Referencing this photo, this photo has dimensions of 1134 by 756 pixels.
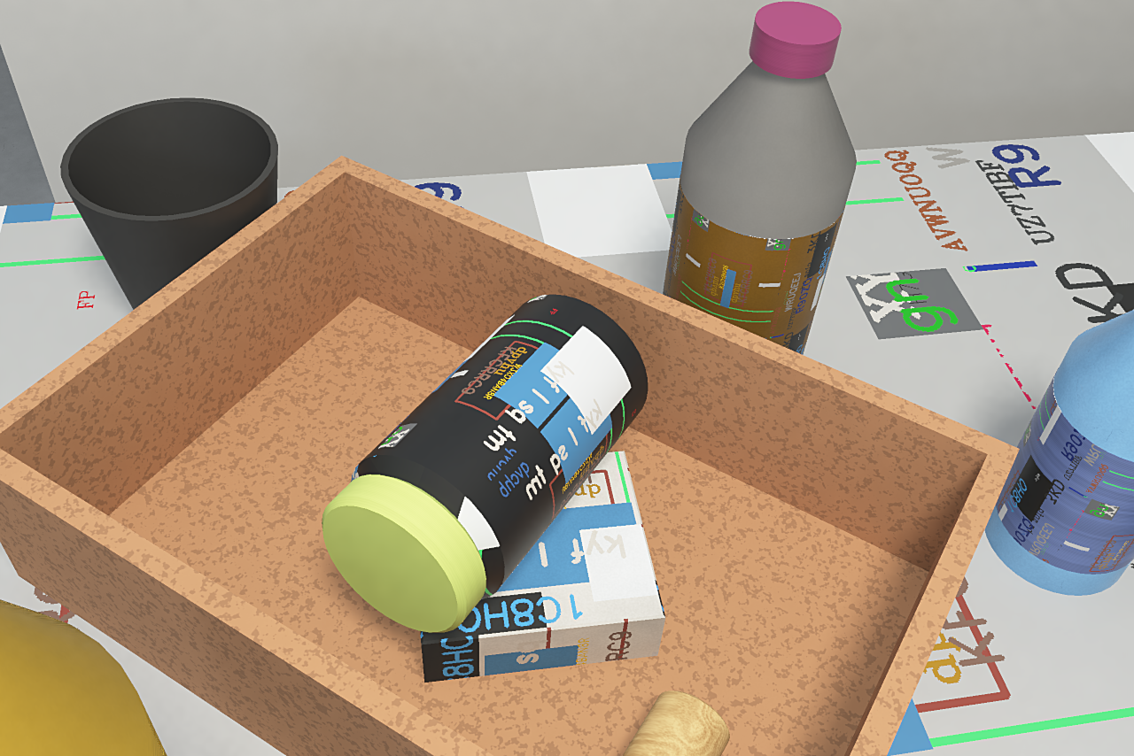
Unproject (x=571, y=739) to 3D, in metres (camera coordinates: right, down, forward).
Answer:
(0.002, 0.124, 0.384)

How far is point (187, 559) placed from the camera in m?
0.427

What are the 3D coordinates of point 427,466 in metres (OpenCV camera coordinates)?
(-0.043, 0.028, 0.349)

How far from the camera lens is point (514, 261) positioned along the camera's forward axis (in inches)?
18.02

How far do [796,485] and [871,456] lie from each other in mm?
41

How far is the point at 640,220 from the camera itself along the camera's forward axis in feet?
1.929

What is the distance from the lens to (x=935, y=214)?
0.604 meters

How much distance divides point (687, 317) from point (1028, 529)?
15.3 centimetres

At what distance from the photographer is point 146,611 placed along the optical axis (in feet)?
1.188

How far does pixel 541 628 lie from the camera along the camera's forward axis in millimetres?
382

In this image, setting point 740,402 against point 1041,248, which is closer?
point 740,402

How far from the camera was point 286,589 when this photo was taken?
0.420m

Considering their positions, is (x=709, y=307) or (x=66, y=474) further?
(x=709, y=307)

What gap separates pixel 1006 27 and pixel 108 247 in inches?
23.23

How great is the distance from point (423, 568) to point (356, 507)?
28mm

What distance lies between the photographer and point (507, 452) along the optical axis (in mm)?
362

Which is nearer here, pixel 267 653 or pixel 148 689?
pixel 267 653
